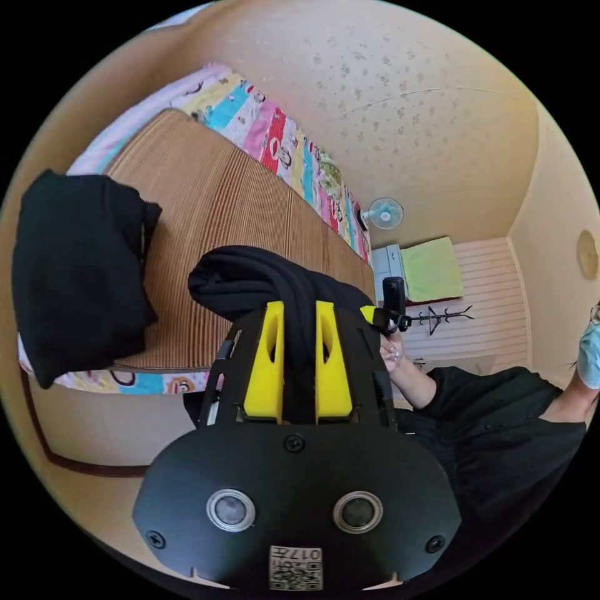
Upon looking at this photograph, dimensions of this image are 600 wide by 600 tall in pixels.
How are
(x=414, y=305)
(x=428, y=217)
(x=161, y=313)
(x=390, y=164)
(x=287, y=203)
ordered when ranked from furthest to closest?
(x=414, y=305) > (x=428, y=217) > (x=390, y=164) > (x=287, y=203) > (x=161, y=313)

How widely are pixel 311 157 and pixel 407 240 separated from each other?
2.254 meters

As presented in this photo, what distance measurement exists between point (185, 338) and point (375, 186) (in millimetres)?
2137

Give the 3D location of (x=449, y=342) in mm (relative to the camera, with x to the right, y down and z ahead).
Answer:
(2406, 599, 2274)

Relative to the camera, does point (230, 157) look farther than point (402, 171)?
No

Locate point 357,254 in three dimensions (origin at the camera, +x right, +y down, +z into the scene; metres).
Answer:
(0.482, -0.465, 1.497)

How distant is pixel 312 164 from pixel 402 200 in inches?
52.71

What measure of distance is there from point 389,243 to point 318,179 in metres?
2.071

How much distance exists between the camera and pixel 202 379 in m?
0.382

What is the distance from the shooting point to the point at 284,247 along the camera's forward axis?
0.722 meters

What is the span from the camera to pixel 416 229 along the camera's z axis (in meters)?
2.235

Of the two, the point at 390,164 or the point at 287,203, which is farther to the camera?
the point at 390,164

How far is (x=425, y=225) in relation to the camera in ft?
6.897

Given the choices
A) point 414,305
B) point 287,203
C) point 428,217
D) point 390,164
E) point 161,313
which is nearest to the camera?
point 161,313

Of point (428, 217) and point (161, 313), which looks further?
point (428, 217)

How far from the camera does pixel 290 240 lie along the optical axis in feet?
2.488

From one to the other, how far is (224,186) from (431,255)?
10.058 feet

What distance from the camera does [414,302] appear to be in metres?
2.596

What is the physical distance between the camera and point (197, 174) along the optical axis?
1.316 feet

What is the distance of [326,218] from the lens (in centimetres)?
112.7

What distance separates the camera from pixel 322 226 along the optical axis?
40.73 inches

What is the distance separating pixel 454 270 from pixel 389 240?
3.901 feet

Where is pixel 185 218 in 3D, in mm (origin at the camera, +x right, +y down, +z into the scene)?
(-328, -244, 386)
